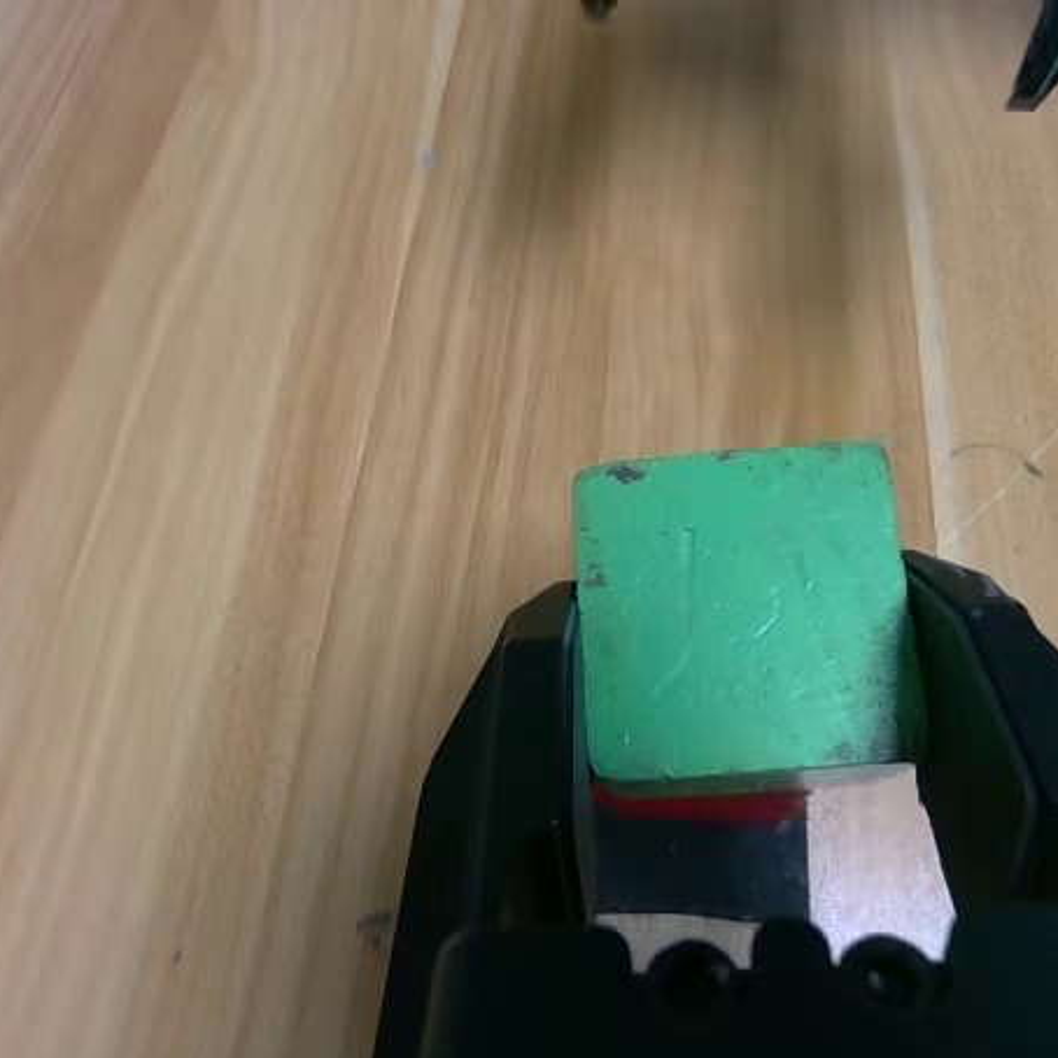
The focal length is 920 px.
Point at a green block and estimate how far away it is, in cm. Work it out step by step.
Position in the image: (749, 662)
Endpoints: (580, 634), (905, 607)
Size in the image = √((905 - 580)² + (634 - 607)²) = 326 px
Actual size ≈ 4.1 cm
Distance from the camera = focal length · actual size / size in the image = 920 · 4.1 / 326 = 11.6 cm
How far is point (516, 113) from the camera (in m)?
0.272
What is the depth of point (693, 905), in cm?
17.9
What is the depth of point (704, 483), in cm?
12.2
